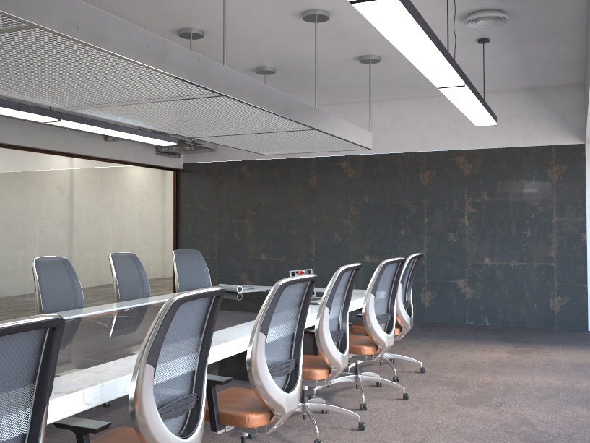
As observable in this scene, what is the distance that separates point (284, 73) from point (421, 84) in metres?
1.95

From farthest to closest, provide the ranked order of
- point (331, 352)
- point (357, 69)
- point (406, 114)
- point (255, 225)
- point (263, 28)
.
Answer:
point (255, 225) → point (406, 114) → point (357, 69) → point (263, 28) → point (331, 352)

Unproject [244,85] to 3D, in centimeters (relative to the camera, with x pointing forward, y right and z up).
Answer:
(451, -36, 96)

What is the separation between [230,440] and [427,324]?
555 centimetres

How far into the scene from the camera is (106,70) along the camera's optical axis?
3.69m

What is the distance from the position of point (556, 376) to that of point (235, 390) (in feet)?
11.9

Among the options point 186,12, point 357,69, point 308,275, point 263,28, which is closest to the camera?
point 308,275

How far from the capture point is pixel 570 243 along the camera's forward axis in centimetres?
870

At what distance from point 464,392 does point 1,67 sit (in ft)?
14.1

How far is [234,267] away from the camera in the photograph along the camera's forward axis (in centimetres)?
1085

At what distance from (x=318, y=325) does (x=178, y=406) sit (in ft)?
5.52

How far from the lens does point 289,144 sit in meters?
7.02

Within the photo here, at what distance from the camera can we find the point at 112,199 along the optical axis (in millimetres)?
9789

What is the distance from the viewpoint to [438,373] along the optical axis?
6153mm

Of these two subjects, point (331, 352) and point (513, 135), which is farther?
point (513, 135)

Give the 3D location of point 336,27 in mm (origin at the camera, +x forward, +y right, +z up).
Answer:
(6175, 400, 1887)

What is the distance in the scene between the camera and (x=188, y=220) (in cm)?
1123

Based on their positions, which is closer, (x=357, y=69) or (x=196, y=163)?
(x=357, y=69)

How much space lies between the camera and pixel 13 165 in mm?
8101

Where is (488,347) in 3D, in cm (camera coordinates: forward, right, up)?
(745, 225, -147)

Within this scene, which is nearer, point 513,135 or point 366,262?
point 513,135

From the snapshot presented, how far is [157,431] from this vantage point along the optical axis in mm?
2527

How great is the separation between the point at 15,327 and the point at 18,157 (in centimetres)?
710
